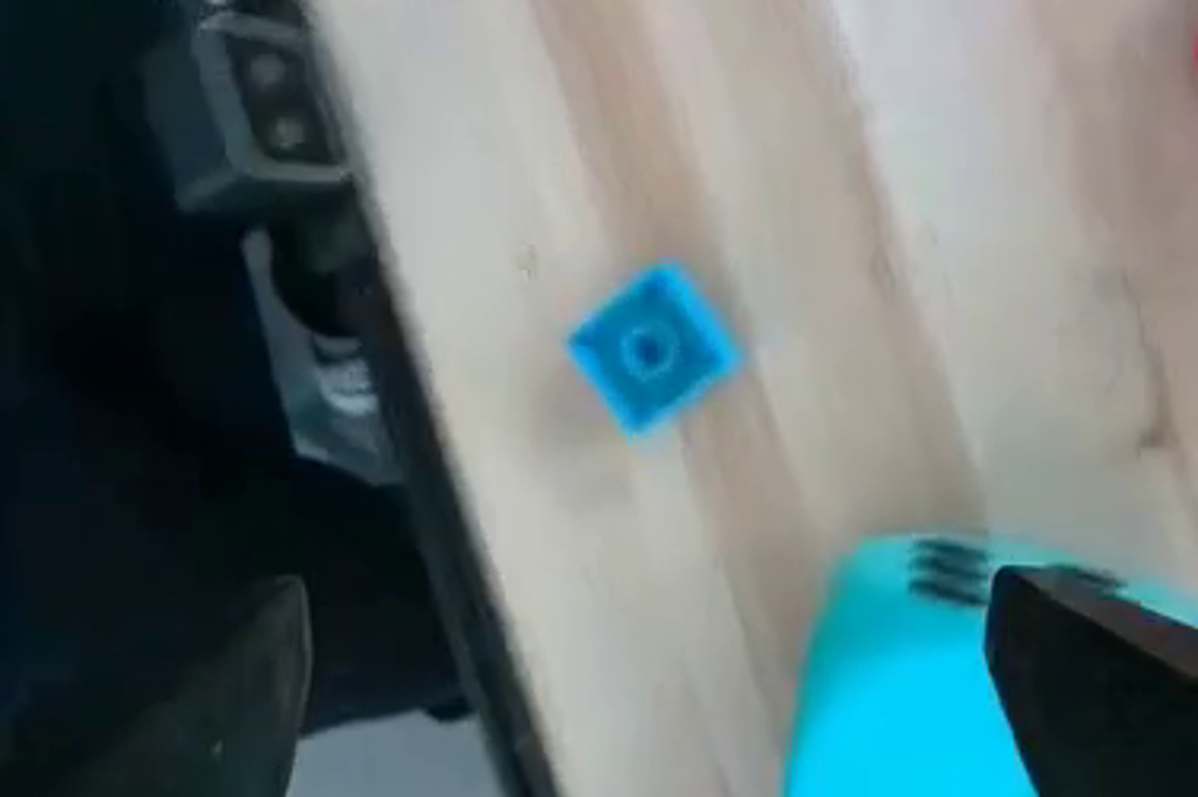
[request] To get the small blue block at [653, 347] over to the teal die, would it have to go right or left in the image?
a. left
b. right
[reply] b.
[request] Is the small blue block at [653, 347] wider than 0.02 m across?
a. Yes
b. No
[reply] a.
[request] In the image, is the teal die up or down from the small blue block at [653, 347]?
a. down
b. up
[reply] a.
